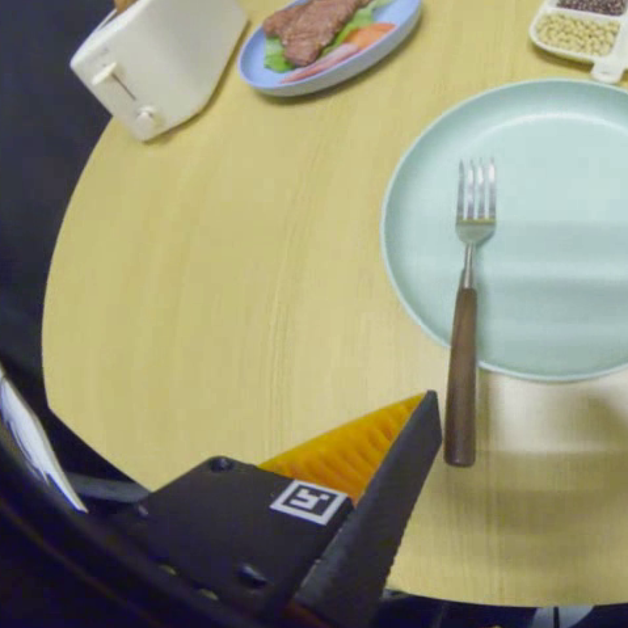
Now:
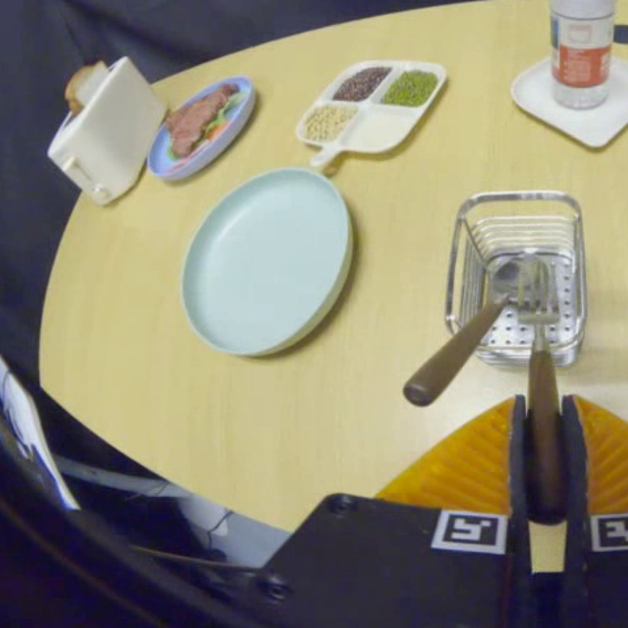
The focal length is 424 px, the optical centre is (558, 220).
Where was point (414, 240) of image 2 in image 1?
out of view
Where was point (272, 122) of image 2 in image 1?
[459, 30]
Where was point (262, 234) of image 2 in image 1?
[530, 168]
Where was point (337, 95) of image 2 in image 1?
[567, 5]
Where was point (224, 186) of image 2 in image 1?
[401, 104]
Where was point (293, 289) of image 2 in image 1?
[626, 248]
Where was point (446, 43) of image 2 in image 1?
out of view
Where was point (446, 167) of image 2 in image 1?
out of view
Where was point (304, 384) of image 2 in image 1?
out of view
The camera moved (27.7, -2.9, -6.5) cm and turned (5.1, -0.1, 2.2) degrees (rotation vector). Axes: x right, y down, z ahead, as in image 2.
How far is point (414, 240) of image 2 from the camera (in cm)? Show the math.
Match in image 1: out of view, so can't triangulate
Depth ≈ 34.7 cm
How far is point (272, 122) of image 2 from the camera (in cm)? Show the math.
Match in image 1: (459, 30)
Lens distortion: too large to triangulate
Depth ≈ 45.6 cm
